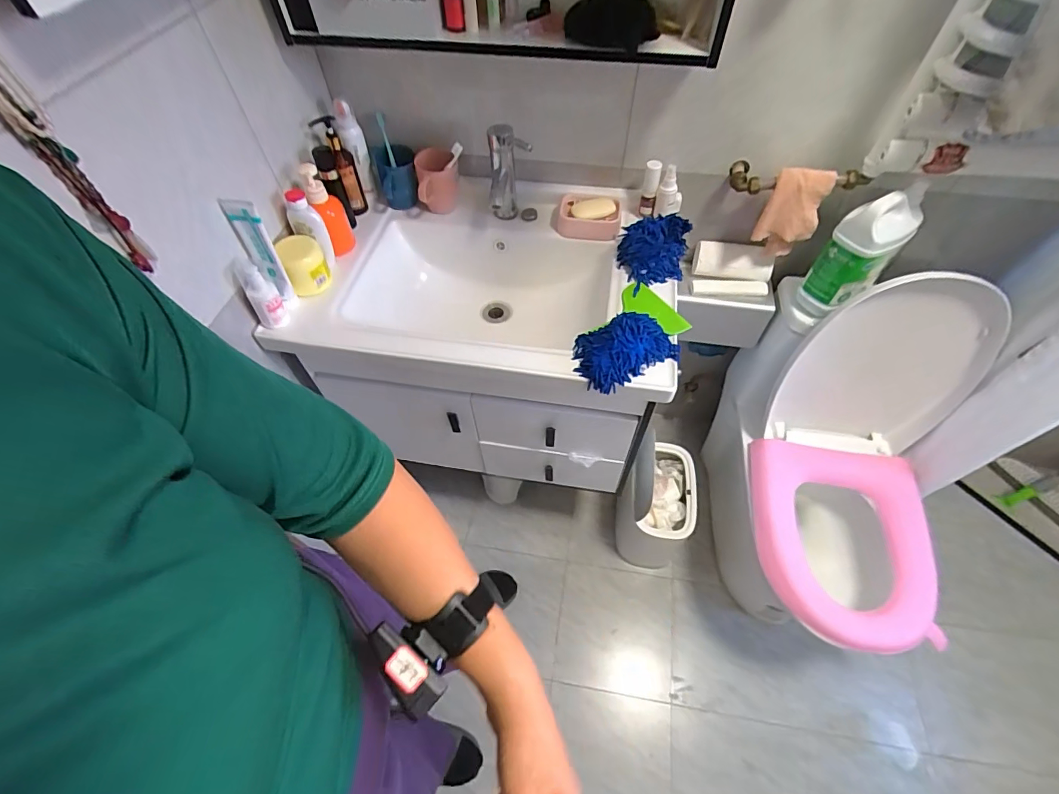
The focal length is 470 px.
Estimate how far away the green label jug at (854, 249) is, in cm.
83.6
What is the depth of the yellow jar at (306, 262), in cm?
82.4
